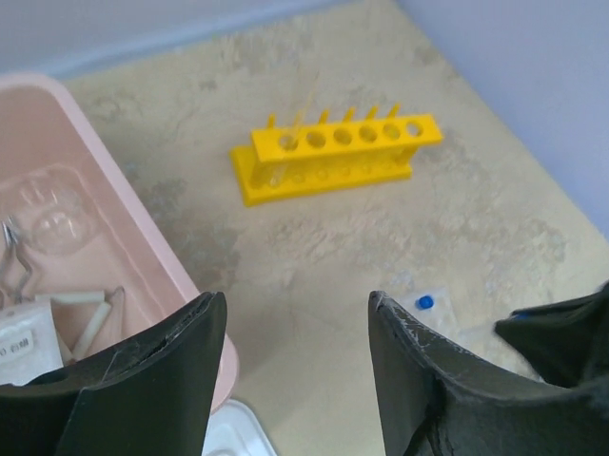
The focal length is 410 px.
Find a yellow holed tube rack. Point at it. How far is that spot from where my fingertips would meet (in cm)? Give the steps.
Where the fingertips would meet: at (295, 301), depth ≈ 14.8 cm
Yellow holed tube rack: at (304, 161), depth ≈ 43.0 cm
Forward = object depth − fingertip depth = 43.0 − 14.8 = 28.2 cm
Right of the fingertips ≈ -0.6 cm
Down from the fingertips ≈ -9.9 cm
Distance = √(forward² + right² + down²) = √(28.2² + (-0.6)² + (-9.9)²) = 29.9 cm
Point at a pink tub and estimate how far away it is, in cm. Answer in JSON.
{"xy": [1, 132], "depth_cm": 32.8}
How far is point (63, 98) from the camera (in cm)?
30.6
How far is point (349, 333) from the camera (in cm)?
45.0
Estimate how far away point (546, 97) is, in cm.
62.1
